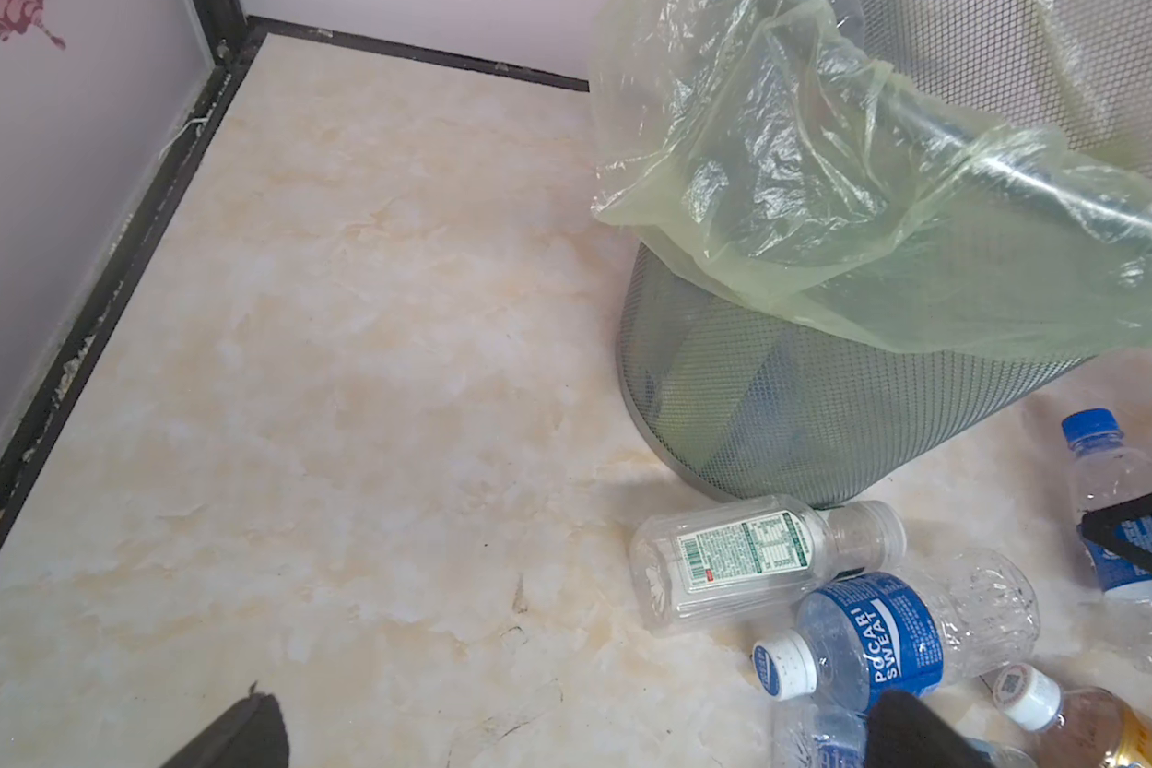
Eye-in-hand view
Question: Printed on a clear overhead transparency and flipped over, which side of the white-labelled bottle at (728, 561) would the blue-capped bottle at (912, 627) show up on, left or right?
Answer: Left.

Question: Is pulling the blue-capped bottle at (912, 627) to the right in the photo a way to move it away from the white-labelled bottle at (728, 561)?
Answer: Yes.

